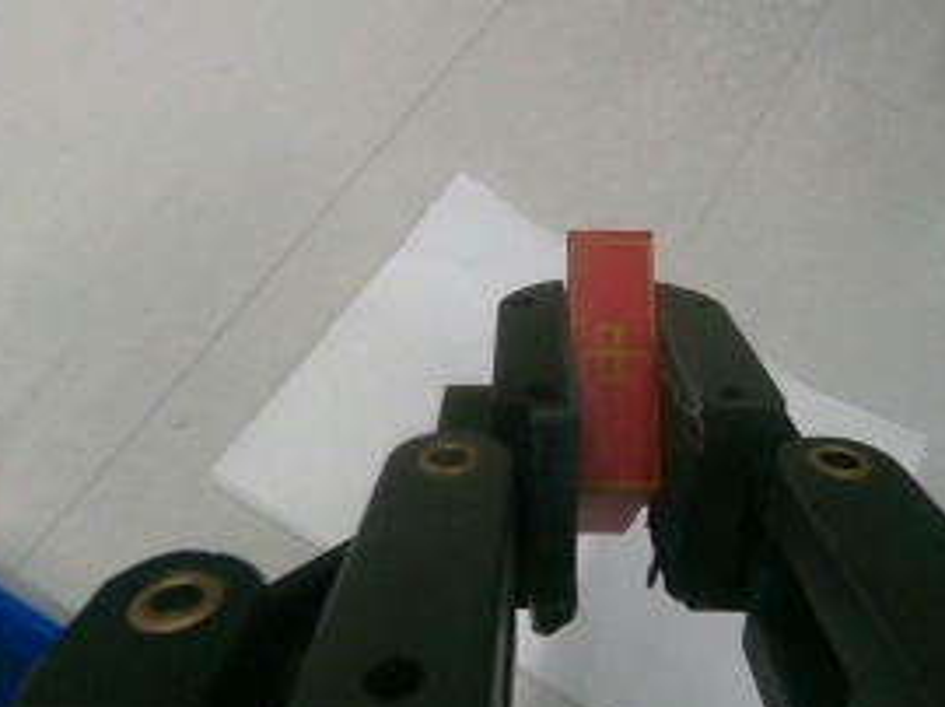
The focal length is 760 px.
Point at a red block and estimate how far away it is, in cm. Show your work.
Position in the image: (614, 309)
Opposite edges: (608, 234), (625, 531)
Size in pixels = sqrt((625 - 608)**2 + (531 - 234)**2) = 297 px
Physical size ~ 4.3 cm
Depth = focal length * physical size / size in pixels = 760 * 4.3 / 297 = 11.0 cm
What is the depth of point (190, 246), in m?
0.199
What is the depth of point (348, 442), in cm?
18.3
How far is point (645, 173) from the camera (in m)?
0.227
